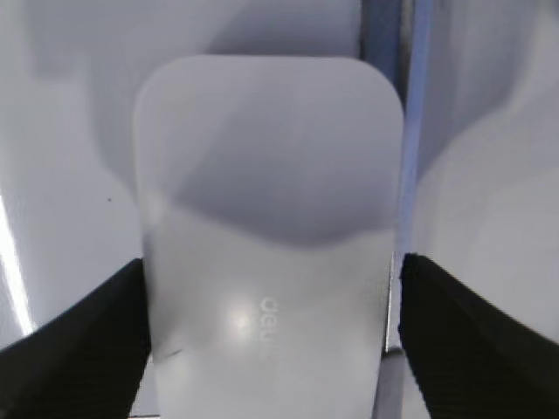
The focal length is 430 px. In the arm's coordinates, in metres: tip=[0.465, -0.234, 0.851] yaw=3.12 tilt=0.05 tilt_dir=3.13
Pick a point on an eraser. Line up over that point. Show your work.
Eraser: pixel (266, 236)
Spot straight below the gripper: (277, 283)
Offset right in the picture ≈ -0.003 m
Offset up in the picture ≈ 0.023 m
Picture right, in the arm's axes = (cos(yaw), sin(yaw)) = (cos(3.12), sin(3.12)) = (-1.000, 0.022)
Picture up, in the arm's axes = (-sin(yaw), cos(yaw)) = (-0.022, -1.000)
Move = offset right × picture right + offset up × picture up = -0.003 × (-1.000, 0.022) + 0.023 × (-0.022, -1.000) = (0.002, -0.023) m
Target = tip + move = (0.465, -0.234) + (0.002, -0.023) = (0.467, -0.257) m
Distance to move = √(0.002² + (-0.023)²) = 0.023 m
Already lined up (within 0.02 m)? 0.023 ≥ 0.02, so no
